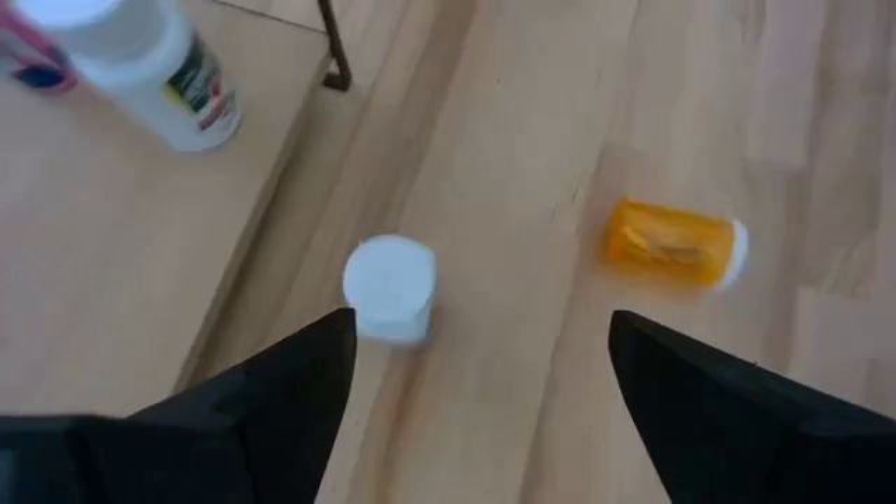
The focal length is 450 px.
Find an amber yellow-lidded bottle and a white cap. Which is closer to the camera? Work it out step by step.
Amber yellow-lidded bottle: pixel (686, 247), depth ~ 25.0 cm
White cap: pixel (389, 268), depth ~ 19.2 cm
Comparison: 19.2 < 25.0
Closer: white cap
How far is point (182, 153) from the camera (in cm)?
25.0
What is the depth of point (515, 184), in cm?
29.9
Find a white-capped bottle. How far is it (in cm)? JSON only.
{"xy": [135, 48], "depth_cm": 17.8}
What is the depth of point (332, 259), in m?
0.28
